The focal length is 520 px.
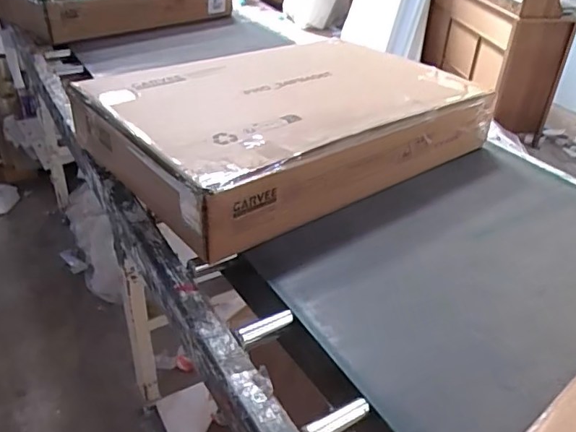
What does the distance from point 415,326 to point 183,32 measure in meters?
1.579

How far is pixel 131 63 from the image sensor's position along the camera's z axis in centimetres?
180.5

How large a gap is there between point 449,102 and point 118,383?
4.109ft

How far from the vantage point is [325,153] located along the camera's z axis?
100.7 centimetres

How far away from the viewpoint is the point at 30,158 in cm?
234.8

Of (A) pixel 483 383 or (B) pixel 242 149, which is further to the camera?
(B) pixel 242 149

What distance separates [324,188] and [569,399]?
0.604 metres

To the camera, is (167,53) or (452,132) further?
(167,53)

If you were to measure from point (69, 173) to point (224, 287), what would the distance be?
1.160m

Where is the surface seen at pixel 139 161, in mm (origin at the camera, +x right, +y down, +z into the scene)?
(-299, -110, 1050)

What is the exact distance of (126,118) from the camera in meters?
1.089

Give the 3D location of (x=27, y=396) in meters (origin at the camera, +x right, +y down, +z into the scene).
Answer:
(-0.806, 0.558, 1.646)

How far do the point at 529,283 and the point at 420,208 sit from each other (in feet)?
0.923

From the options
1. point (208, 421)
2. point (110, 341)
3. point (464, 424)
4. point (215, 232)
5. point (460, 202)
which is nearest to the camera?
point (464, 424)

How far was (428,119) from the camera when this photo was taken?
1.160m

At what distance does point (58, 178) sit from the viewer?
222.0 cm

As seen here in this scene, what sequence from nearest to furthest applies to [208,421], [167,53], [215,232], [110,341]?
[215,232]
[208,421]
[110,341]
[167,53]

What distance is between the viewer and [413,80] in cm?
123.0

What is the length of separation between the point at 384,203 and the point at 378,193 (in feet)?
0.124

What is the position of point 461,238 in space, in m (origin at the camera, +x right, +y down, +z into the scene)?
(0.343, 0.043, 1.028)

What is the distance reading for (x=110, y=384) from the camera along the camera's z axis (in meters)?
1.623

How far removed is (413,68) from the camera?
50.80 inches

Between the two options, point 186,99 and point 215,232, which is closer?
point 215,232
